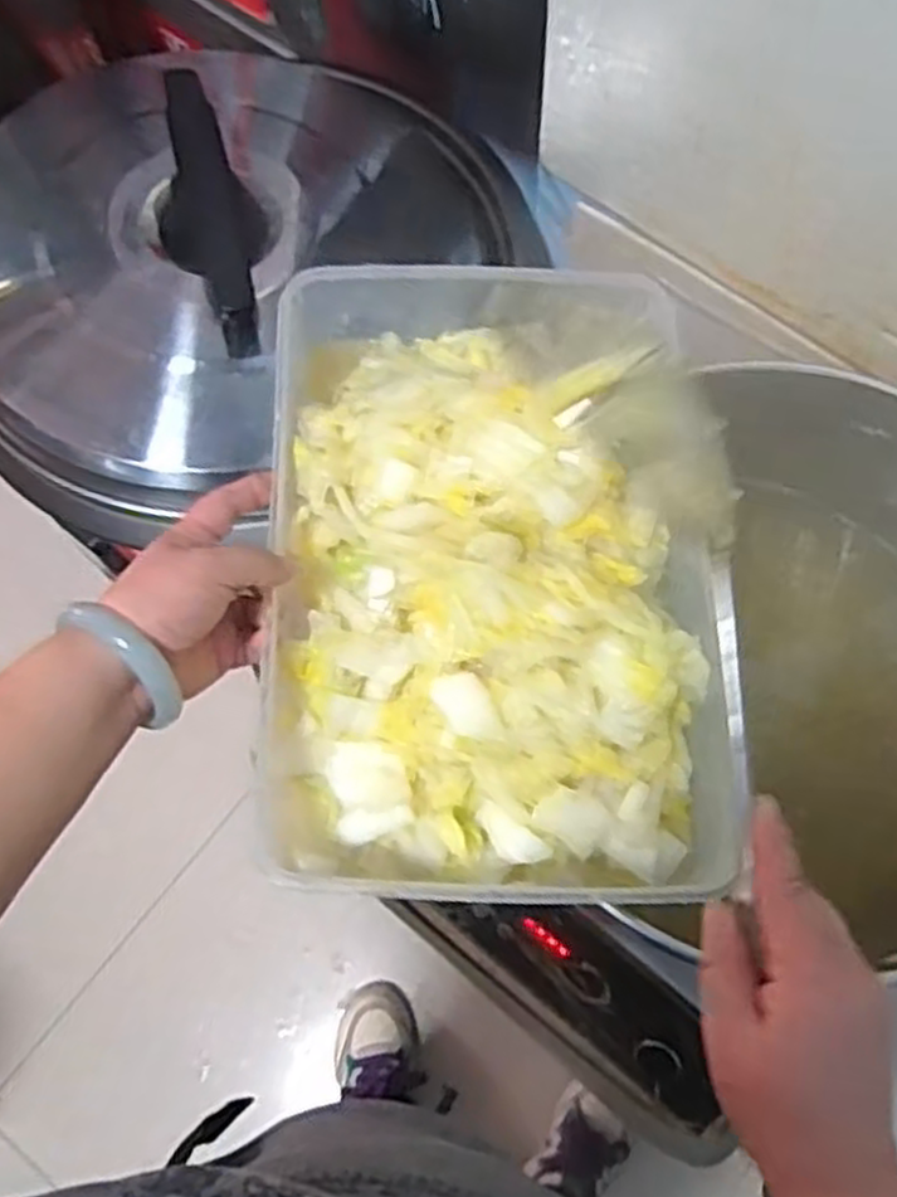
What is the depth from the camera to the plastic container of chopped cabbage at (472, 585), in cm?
54.1
